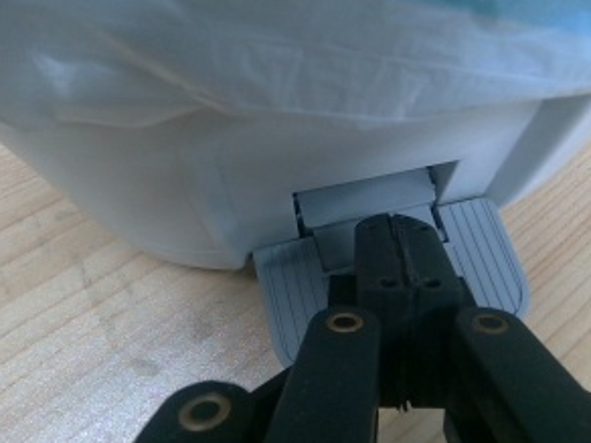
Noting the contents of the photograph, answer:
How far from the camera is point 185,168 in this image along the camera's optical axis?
78 millimetres

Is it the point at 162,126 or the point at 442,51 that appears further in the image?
the point at 162,126

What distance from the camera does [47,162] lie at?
0.251 feet

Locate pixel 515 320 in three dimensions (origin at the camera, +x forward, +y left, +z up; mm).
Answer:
(68, -36, -16)

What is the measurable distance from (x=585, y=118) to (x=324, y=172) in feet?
0.179

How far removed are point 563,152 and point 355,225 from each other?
0.053 meters

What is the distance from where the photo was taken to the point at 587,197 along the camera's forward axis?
13.0cm

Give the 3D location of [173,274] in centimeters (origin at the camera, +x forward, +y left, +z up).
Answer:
(12.8, 3.4, -1.5)

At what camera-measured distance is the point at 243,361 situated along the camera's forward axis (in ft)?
0.380

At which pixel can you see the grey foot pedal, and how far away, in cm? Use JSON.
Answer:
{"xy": [488, 261], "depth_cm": 9.3}

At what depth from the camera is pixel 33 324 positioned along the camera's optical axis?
12.4 centimetres

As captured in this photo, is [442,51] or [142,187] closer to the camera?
[442,51]

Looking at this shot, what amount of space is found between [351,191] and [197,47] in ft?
0.197

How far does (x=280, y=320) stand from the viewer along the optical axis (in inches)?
3.49

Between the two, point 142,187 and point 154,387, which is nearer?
point 142,187

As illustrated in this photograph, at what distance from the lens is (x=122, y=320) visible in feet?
0.403

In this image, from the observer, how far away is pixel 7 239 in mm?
137

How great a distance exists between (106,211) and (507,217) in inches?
4.28
